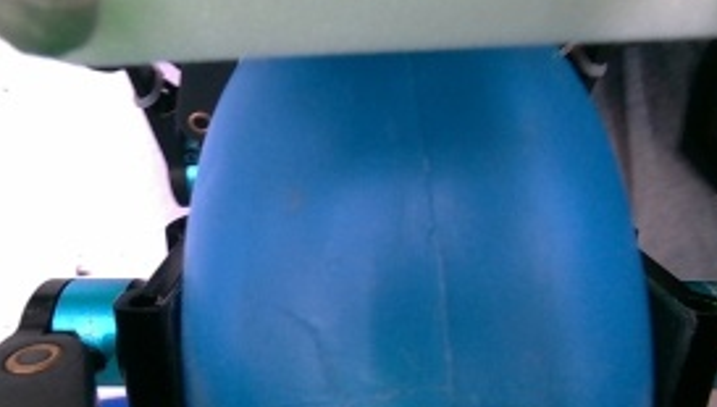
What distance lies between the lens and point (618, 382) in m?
0.07

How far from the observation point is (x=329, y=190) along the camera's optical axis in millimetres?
68

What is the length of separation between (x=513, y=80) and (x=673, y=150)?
0.40 meters

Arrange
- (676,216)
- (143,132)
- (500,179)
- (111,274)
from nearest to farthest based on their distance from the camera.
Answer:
(500,179) → (143,132) → (111,274) → (676,216)

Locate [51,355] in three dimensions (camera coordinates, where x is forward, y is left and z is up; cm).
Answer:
(7.0, 3.9, -1.9)

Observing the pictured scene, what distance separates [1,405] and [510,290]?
0.06 m

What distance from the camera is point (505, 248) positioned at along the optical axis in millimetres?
66

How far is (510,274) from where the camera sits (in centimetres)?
6.5

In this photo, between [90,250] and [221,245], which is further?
[90,250]

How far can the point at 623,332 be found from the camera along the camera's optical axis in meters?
0.07

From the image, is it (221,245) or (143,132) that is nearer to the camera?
(221,245)

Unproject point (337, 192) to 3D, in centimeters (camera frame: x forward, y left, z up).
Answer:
(6.8, 0.3, 0.1)

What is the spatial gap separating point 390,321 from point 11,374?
46 mm

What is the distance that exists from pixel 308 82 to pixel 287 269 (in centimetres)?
2.4

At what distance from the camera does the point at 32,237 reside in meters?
0.29

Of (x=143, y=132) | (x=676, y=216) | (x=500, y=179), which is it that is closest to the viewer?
(x=500, y=179)

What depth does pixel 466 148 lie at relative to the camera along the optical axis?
69mm

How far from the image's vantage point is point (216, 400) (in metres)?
0.07

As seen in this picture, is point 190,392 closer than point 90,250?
Yes

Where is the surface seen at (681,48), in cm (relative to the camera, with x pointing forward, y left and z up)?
(40.1, -22.1, 10.6)

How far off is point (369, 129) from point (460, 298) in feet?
0.07

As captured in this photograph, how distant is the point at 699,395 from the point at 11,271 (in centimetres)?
32.1

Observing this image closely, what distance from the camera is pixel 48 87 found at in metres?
0.27
